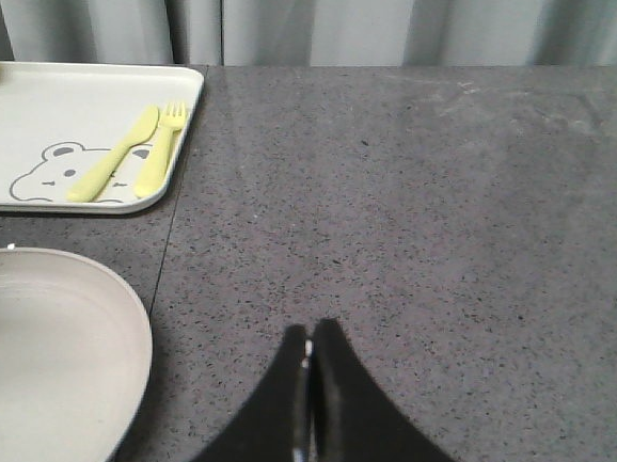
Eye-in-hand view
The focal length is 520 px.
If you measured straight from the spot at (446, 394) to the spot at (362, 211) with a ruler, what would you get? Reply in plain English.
Taking depth into account, the spot at (446, 394) and the spot at (362, 211) are 17.0 centimetres apart.

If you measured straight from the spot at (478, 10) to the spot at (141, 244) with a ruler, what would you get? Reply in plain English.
Taking depth into account, the spot at (478, 10) and the spot at (141, 244) are 50.2 centimetres apart.

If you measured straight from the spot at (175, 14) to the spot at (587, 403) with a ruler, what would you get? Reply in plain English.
Taking depth into account, the spot at (175, 14) and the spot at (587, 403) are 58.0 centimetres apart.

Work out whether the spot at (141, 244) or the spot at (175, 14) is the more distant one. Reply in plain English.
Of the two, the spot at (141, 244) and the spot at (175, 14), the farther is the spot at (175, 14).

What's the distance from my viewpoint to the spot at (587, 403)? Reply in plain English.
Relative to the camera, the spot at (587, 403) sits at a depth of 29.6 centimetres.

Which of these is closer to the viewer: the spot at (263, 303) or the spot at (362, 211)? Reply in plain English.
Looking at the spot at (263, 303) and the spot at (362, 211), what sits nearer the lens is the spot at (263, 303).

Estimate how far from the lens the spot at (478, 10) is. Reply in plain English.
The distance from the camera to the spot at (478, 10) is 64.1 centimetres.

